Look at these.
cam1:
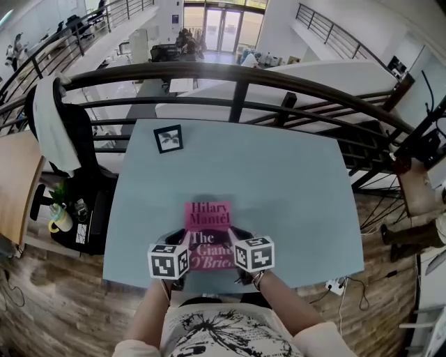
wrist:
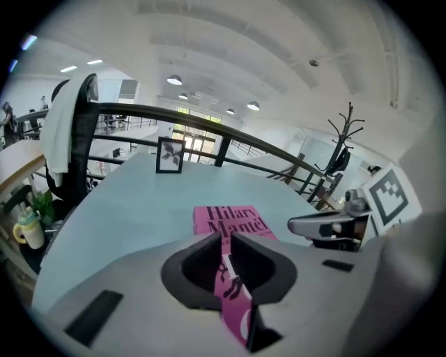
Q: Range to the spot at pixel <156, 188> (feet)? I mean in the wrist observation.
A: I'd estimate 1.0 feet.
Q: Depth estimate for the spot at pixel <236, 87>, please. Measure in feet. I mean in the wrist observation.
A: 14.4 feet, roughly.
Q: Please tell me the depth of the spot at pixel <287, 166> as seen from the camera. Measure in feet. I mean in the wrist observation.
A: That's 10.3 feet.
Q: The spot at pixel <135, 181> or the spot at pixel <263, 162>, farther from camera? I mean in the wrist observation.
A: The spot at pixel <263, 162> is further.
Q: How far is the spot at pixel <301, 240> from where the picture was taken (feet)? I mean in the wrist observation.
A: 1.0 feet, roughly.
